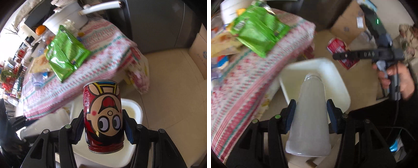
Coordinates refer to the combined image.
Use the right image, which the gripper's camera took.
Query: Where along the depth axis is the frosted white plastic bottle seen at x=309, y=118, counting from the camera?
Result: 8.0cm
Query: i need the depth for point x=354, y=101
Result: 65.1cm
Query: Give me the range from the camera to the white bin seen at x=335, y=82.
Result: 33.6cm
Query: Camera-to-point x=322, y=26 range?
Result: 73.3cm
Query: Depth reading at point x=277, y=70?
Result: 18.2cm
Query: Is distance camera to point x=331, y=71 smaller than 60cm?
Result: yes
